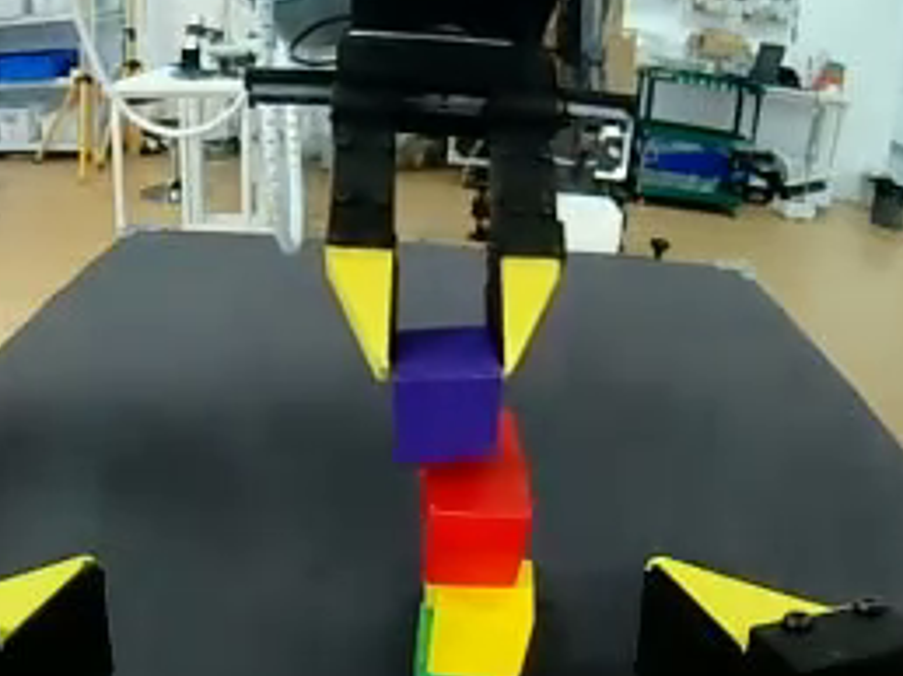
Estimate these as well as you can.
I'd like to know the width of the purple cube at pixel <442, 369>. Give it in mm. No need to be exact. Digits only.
31
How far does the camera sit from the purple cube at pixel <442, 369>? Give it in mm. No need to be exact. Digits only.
210
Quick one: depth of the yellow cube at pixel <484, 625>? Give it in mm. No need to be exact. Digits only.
208
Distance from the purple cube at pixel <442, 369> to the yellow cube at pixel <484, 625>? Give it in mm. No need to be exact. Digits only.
79
